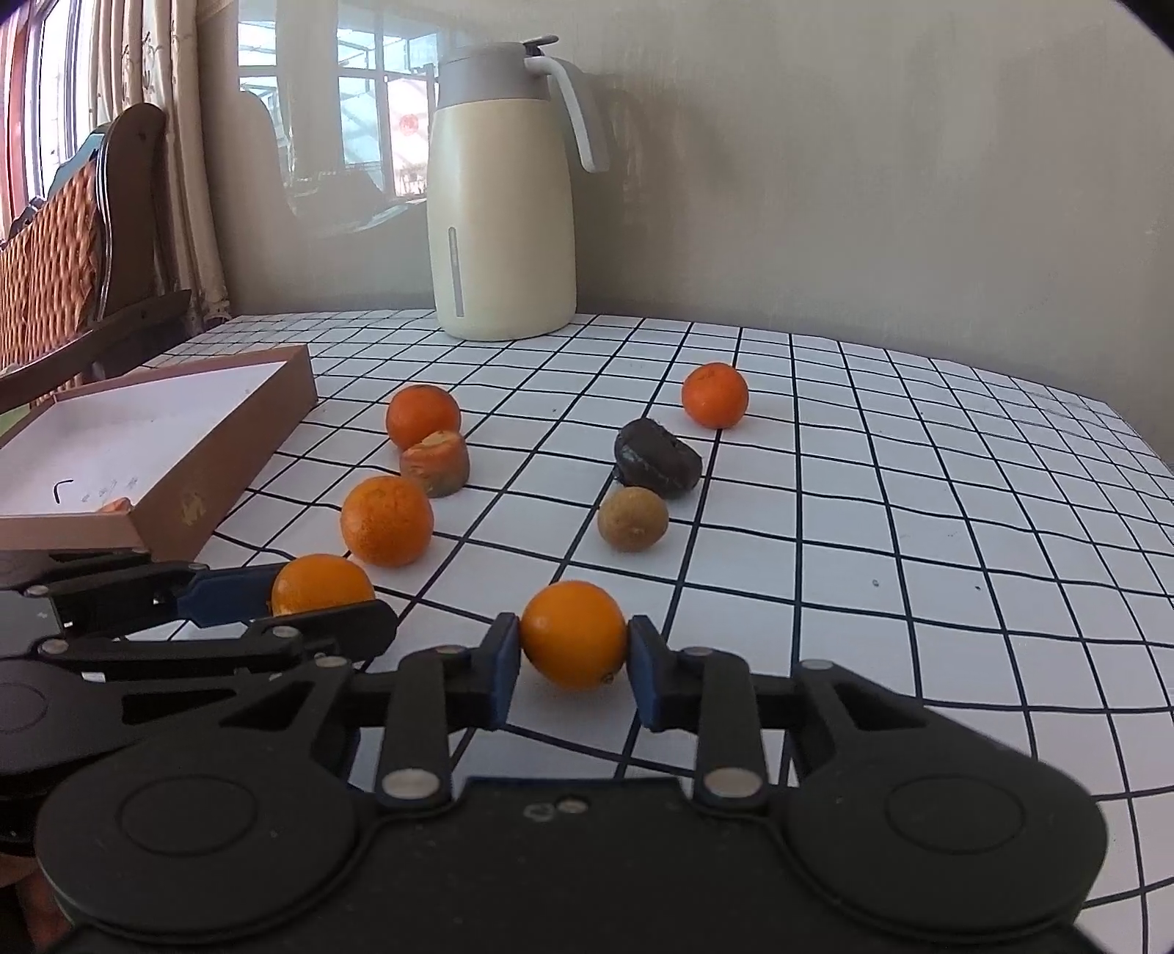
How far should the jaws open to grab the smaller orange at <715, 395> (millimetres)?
That'd be about 39 mm.
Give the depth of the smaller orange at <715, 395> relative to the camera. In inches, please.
About 12 in from the camera.
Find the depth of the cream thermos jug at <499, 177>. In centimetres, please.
The camera is 39 cm from the cream thermos jug at <499, 177>.
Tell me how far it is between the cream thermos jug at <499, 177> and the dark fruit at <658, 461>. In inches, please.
Just about 12 in.
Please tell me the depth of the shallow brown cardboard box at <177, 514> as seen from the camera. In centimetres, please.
Depth: 21 cm.
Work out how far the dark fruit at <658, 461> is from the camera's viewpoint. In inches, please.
Maybe 9 in.
